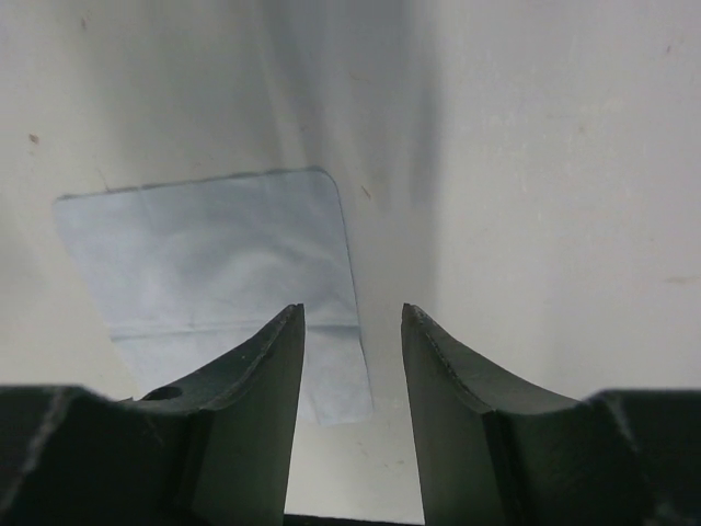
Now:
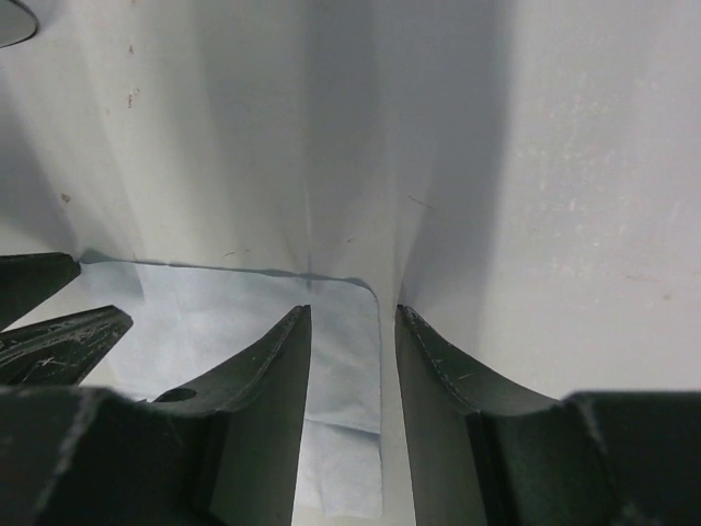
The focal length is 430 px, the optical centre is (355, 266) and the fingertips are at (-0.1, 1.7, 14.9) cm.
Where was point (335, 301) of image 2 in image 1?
[299, 192]
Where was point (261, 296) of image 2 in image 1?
[230, 202]
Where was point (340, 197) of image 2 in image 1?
[289, 88]
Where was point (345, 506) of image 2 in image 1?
[338, 413]
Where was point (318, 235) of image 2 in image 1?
[275, 129]
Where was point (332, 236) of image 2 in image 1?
[288, 127]
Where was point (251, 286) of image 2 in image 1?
[220, 194]
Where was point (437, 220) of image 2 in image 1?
[378, 97]
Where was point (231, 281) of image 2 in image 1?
[201, 192]
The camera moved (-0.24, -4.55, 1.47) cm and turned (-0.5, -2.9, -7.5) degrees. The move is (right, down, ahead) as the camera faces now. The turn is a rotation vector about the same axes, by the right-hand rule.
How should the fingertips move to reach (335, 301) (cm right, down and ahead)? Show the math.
Match in image 1: (299, 192)
Lens distortion: small
Without the rotation = (299, 192) rotated by (0.5, 2.9, 7.5) degrees = (331, 183)
Shift in y = 183 − 301 = -118 px
Pixels from centre = 183 − 266 = -83 px
Depth = (focal length × move down − pixels from centre × move ahead) / shift = (430 × (-4.55) − (-83) × 1.47) / (-118) = (-1956.5 − (-122.01)) / (-118) = -1834.49 / (-118) = 15.5 cm
Right of the camera = (x − centre x) × depth / focal length = (335 − 355) × 15.5 / 430 = -0.7 cm
Down from the camera = (y − centre y) × depth / focal length = (301 − 266) × 15.5 / 430 = 1.3 cm
Offset = (right, down, depth) − fingertips = (-0.7, 1.3, 15.5) − (-0.1, 1.7, 14.9) = (-0.6, -0.4, 0.6) cm
If I closed now, would that point be between the fingertips? maybe
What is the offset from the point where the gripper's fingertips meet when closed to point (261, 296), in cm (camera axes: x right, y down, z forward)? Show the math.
Match in image 1: (230, 202)
Lens distortion: small
Without the rotation = (230, 202) rotated by (0.5, 2.9, 7.5) degrees = (263, 185)
Shift in y = 185 − 296 = -111 px
Pixels from centre = 185 − 266 = -81 px
Depth = (focal length × move down − pixels from centre × move ahead) / shift = (430 × (-4.55) − (-81) × 1.47) / (-111) = (-1956.5 − (-119.07)) / (-111) = -1837.43 / (-111) = 16.6 cm
Right of the camera = (x − centre x) × depth / focal length = (261 − 355) × 16.6 / 430 = -3.6 cm
Down from the camera = (y − centre y) × depth / focal length = (296 − 266) × 16.6 / 430 = 1.2 cm
Offset = (right, down, depth) − fingertips = (-3.6, 1.2, 16.6) − (-0.1, 1.7, 14.9) = (-3.5, -0.5, 1.7) cm
If I closed now, would that point be between the fingertips? maybe
